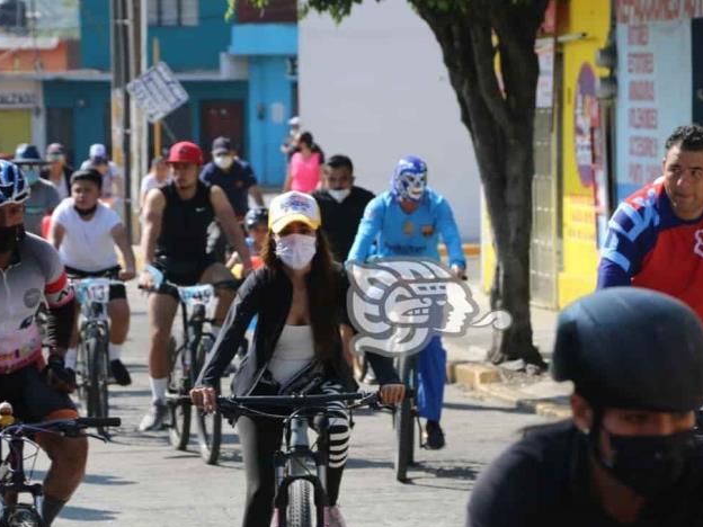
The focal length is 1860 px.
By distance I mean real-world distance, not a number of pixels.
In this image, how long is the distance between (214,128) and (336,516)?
55.8 meters

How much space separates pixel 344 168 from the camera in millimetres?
14028

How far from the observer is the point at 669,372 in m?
2.89

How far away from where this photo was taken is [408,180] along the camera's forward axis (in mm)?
11468

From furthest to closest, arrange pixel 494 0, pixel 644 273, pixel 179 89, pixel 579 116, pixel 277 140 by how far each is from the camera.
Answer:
pixel 277 140
pixel 179 89
pixel 579 116
pixel 494 0
pixel 644 273

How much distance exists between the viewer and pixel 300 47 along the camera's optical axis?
34.8m

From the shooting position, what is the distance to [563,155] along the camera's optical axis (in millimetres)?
19128

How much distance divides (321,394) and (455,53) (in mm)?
8354

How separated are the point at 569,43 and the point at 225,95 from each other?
4452 centimetres

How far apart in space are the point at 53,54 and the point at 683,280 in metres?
64.5

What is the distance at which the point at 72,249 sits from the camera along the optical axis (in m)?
13.1

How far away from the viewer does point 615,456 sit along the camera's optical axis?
2.96 m

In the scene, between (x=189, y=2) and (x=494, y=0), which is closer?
(x=494, y=0)

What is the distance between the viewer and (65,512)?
9688 millimetres

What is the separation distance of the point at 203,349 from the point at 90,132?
52.1 metres

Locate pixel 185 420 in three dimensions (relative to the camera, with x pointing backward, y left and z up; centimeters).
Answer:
(-1169, 105, -99)

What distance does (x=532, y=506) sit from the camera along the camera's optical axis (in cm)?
304

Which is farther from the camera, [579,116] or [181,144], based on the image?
[579,116]

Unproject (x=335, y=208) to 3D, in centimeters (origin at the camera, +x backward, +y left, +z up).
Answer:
(-1412, 12, 42)

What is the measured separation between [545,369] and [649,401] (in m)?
12.2

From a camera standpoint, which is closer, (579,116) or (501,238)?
(501,238)

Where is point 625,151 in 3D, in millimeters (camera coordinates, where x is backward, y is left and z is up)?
(-17333, -2560, 1046)

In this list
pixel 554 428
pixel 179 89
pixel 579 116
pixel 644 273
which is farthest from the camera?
pixel 179 89
